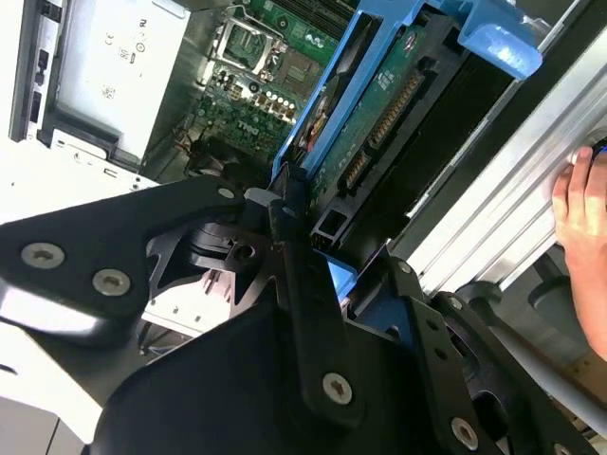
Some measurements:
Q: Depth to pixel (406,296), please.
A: Roughly 4.2 inches from the viewpoint.
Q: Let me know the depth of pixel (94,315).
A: 2.4 inches or so.
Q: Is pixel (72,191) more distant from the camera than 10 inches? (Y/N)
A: Y
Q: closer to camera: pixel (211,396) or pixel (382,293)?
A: Pixel (211,396) is nearer.
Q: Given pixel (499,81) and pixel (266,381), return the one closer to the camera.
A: Pixel (266,381) is closest.
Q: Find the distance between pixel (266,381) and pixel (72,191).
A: Best guess: 22.3 inches.
